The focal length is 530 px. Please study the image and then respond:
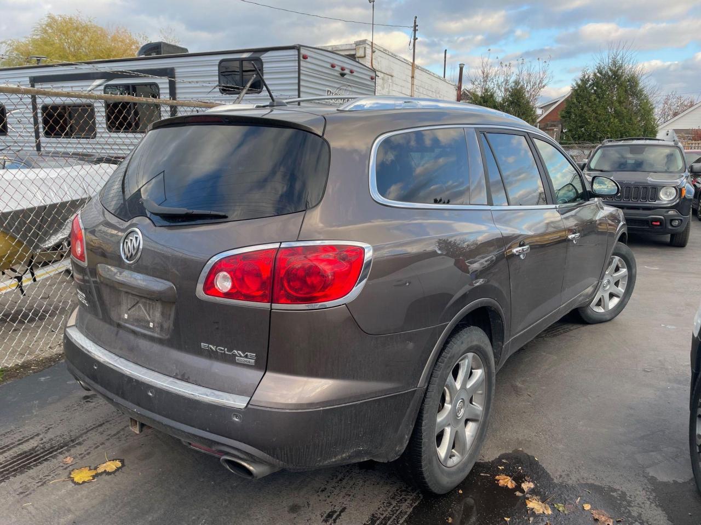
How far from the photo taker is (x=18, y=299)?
5.48 meters

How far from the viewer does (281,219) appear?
2018mm

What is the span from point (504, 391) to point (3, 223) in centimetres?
403

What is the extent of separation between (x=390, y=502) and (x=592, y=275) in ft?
9.01

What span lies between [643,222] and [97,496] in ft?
29.8

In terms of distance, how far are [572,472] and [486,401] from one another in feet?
1.95

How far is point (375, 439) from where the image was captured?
2156 millimetres

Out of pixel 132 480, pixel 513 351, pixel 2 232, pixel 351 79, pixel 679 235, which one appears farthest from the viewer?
pixel 351 79

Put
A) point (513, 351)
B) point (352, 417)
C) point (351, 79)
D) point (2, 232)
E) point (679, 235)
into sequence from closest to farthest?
point (352, 417)
point (513, 351)
point (2, 232)
point (679, 235)
point (351, 79)

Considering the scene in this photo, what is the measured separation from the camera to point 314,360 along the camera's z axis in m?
1.97

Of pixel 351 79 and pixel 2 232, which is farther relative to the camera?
pixel 351 79

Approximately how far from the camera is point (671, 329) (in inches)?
199

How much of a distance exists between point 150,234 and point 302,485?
1.47 metres

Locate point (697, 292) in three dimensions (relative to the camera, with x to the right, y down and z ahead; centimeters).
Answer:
(414, 36, 637)

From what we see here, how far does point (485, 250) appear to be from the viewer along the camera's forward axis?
105 inches

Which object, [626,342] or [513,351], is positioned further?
[626,342]

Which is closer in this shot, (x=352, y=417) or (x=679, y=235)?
(x=352, y=417)

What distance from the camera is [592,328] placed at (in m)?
5.02

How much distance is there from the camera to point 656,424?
131 inches

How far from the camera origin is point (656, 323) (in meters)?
5.23

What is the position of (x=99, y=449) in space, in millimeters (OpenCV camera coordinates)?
(-1405, 1052, 2990)

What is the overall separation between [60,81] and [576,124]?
2182 centimetres

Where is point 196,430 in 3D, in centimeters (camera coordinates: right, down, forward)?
(-59, 64, 204)
